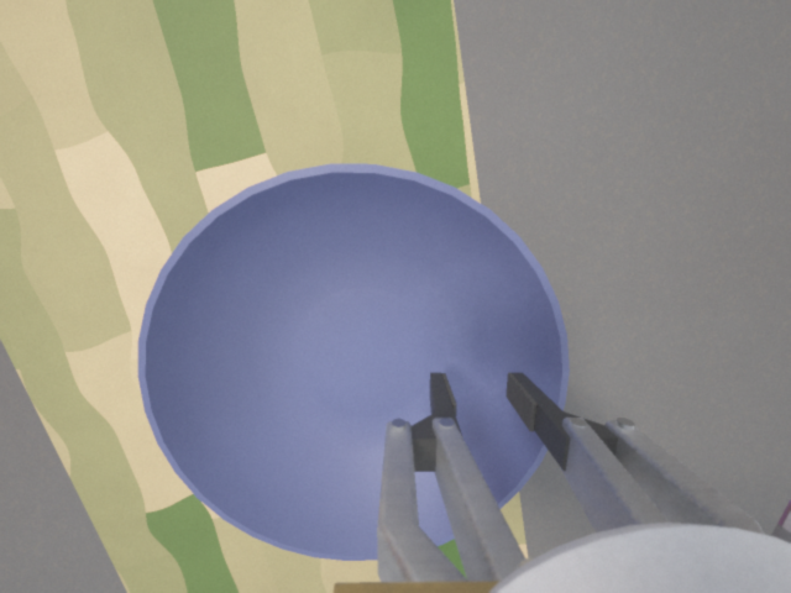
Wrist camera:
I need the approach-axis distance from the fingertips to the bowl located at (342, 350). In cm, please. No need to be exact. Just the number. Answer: 3
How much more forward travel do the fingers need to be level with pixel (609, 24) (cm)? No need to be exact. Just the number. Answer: 4
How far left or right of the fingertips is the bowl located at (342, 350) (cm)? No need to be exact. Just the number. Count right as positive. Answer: -6
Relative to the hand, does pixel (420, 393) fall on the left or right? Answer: left
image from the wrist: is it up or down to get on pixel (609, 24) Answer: up
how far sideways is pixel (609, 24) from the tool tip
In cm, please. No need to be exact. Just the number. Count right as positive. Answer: 6
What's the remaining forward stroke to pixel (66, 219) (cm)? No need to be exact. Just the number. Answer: 3
